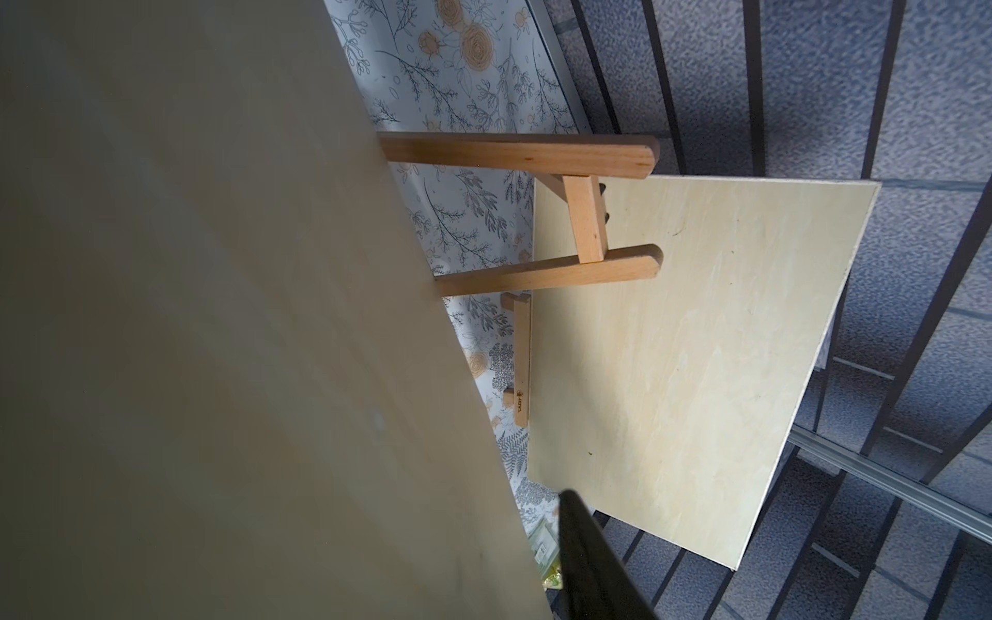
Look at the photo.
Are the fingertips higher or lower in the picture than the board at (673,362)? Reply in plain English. In the picture, the fingertips appear lower than the board at (673,362).
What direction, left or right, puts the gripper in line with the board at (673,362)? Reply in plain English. Right!
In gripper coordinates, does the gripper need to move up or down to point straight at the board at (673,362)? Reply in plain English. Move down.
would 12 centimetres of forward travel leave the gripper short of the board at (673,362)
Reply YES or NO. YES.
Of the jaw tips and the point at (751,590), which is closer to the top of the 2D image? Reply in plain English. The jaw tips are nearer the top of the 2D image than the point at (751,590).
